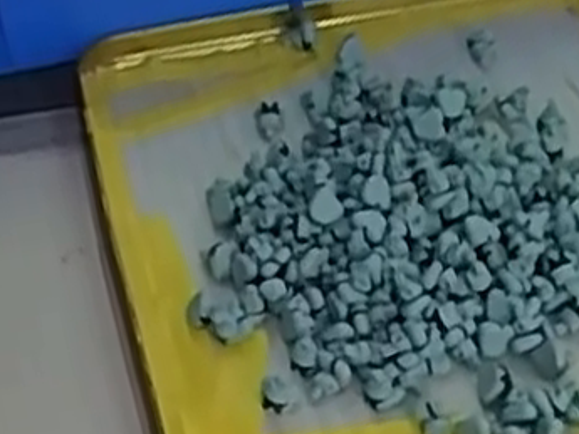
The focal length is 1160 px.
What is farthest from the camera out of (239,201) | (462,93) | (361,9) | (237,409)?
(361,9)

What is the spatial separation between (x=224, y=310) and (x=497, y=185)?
4.34 inches

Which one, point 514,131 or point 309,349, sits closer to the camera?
point 309,349

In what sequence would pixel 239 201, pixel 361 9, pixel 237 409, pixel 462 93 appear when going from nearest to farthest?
pixel 237 409
pixel 239 201
pixel 462 93
pixel 361 9

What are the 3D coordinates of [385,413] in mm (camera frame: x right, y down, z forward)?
(30, 62, 365)

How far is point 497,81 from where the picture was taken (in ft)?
1.605

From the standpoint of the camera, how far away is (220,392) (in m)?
0.368

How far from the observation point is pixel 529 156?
44.0 cm

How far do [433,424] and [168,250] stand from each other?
0.116m

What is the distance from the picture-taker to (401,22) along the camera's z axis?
53.1cm

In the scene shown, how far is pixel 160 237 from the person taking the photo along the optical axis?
1.367 ft

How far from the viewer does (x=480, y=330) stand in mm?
378

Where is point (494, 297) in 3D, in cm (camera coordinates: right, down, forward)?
(6.7, 2.7, 38.4)

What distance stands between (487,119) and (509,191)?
5.5 cm

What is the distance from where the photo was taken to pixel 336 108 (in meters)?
0.461

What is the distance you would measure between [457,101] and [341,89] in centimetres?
4.7

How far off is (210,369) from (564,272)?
0.123 meters

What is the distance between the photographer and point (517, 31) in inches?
20.22

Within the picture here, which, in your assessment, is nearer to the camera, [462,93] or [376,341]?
[376,341]

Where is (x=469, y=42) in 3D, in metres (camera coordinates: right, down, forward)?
(0.076, -0.073, 0.494)

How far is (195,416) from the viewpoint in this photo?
360 mm

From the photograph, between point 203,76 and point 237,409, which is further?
point 203,76

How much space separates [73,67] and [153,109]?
1.89 inches
